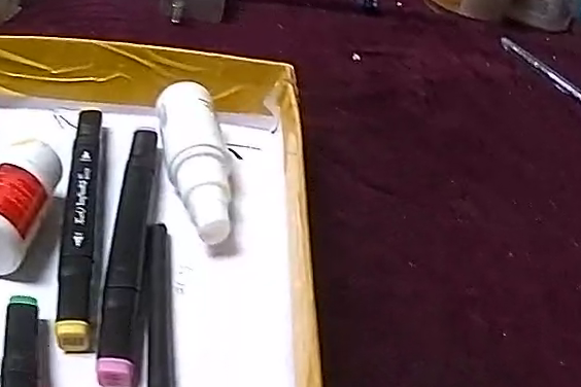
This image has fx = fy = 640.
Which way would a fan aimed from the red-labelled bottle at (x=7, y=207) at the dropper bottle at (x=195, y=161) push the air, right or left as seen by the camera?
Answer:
right
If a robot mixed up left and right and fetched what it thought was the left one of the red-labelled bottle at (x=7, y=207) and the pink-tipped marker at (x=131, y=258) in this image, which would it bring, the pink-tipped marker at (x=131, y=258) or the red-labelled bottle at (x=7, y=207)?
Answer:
the pink-tipped marker
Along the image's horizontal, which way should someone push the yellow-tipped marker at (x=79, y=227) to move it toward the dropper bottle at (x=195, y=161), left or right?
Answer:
right
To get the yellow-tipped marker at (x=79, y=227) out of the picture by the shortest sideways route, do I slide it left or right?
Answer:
left
